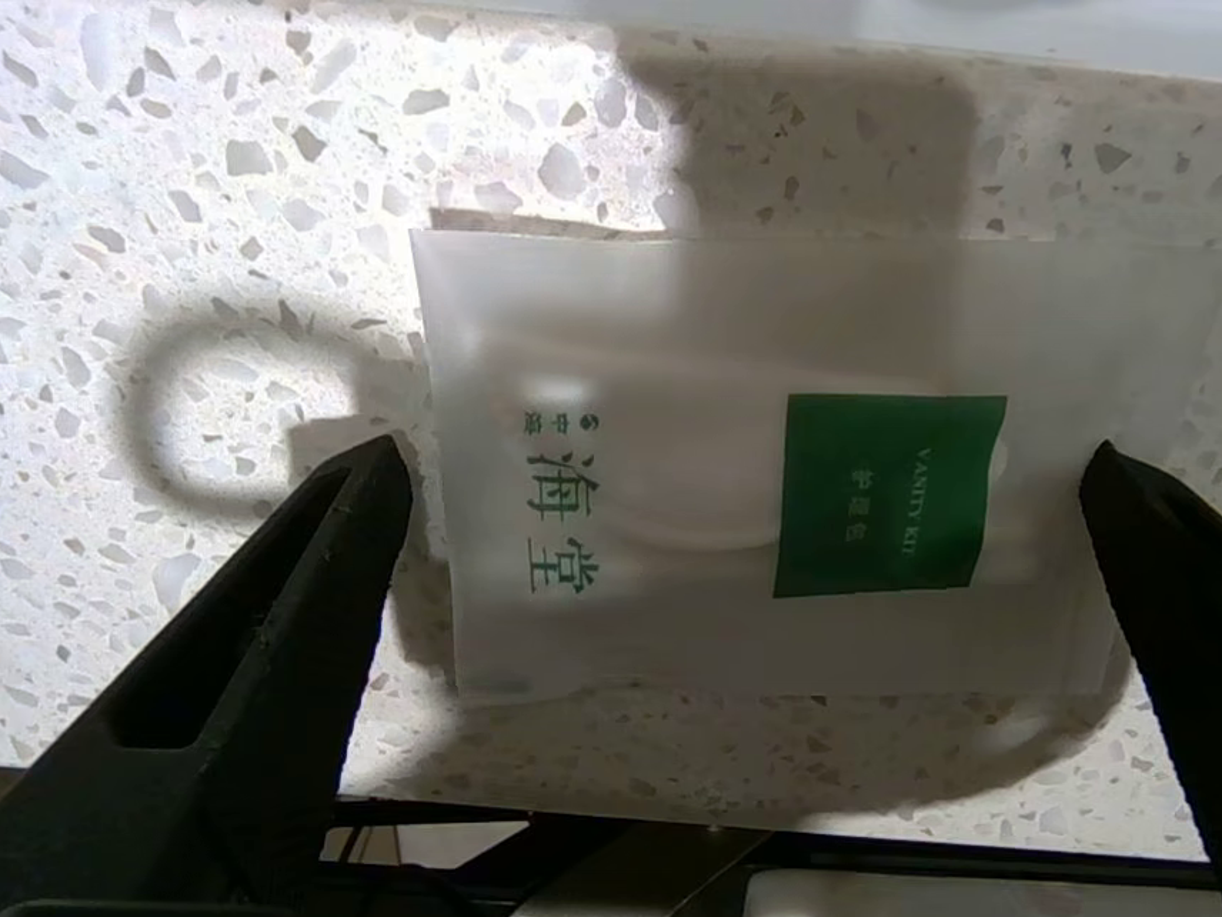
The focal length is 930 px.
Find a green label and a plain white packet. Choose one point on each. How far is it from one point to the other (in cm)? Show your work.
Green label: pixel (884, 480), depth ≈ 12.4 cm
Plain white packet: pixel (624, 354), depth ≈ 11.7 cm
Gap in the image plane ≈ 3.8 cm
Depth gap = 12.4 - 11.7 = 0.7 cm
Total distance = √(gap in the image plane² + depth gap²) = √(3.8² + 0.7²) = 3.9 cm
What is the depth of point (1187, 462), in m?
0.13
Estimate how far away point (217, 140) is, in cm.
10.9
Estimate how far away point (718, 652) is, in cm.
14.1
